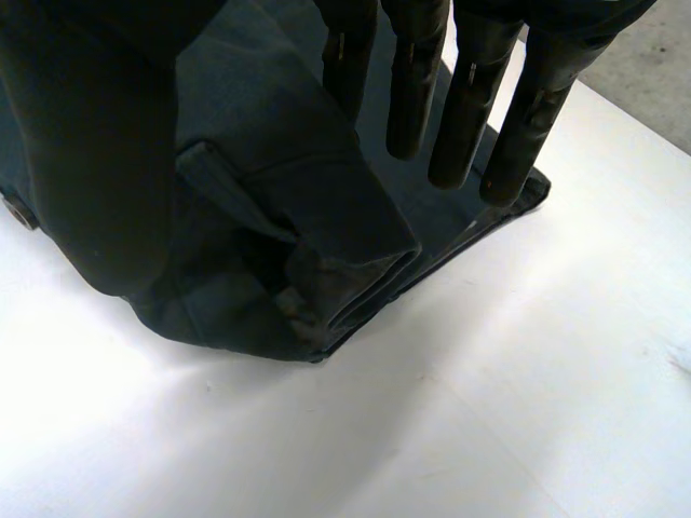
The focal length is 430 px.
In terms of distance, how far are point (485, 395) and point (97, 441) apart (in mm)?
188

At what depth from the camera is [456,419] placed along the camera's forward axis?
22.0 cm

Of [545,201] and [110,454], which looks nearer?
[110,454]

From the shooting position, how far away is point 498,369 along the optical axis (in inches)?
9.67

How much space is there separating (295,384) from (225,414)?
0.116 feet

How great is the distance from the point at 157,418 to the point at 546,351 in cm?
22.4

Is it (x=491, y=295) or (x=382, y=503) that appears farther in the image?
(x=491, y=295)

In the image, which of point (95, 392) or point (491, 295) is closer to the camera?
point (95, 392)

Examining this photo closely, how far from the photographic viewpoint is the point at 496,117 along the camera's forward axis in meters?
0.439

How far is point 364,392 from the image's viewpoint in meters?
0.215

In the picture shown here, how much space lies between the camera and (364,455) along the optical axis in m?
0.196

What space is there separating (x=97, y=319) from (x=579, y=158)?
45.7 centimetres

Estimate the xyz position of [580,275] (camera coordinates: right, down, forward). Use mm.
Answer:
(180, 15, 319)

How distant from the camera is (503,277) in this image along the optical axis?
0.294m

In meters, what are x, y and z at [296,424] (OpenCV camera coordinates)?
(-0.021, 0.078, 0.196)

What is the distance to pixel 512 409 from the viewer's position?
232mm

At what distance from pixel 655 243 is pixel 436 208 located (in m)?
0.238

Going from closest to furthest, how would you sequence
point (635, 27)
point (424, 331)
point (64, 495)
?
point (64, 495) < point (424, 331) < point (635, 27)

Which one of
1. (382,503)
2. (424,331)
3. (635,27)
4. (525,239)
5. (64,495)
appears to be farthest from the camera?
(635,27)

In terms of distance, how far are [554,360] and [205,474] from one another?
208 mm

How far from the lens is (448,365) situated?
9.38 inches

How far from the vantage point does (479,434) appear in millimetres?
218

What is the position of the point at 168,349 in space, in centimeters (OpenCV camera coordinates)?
(-8.2, 4.4, 20.0)
